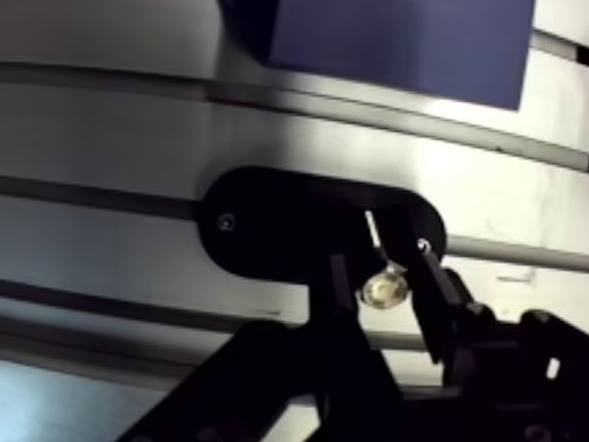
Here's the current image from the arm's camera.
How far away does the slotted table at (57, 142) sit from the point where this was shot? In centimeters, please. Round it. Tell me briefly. From the viewpoint of this photo, the slotted table at (57, 142) is 20 centimeters away.
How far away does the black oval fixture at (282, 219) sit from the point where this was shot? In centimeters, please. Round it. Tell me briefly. From the viewpoint of this photo, the black oval fixture at (282, 219) is 21 centimeters away.
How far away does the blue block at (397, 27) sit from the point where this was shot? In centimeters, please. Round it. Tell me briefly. From the viewpoint of this photo, the blue block at (397, 27) is 13 centimeters away.
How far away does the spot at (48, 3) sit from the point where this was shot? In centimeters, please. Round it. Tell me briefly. From the viewpoint of this photo, the spot at (48, 3) is 19 centimeters away.
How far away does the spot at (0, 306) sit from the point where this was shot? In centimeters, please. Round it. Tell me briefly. From the viewpoint of this photo, the spot at (0, 306) is 22 centimeters away.
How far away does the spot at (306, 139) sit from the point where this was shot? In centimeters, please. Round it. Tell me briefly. From the viewpoint of this photo, the spot at (306, 139) is 21 centimeters away.
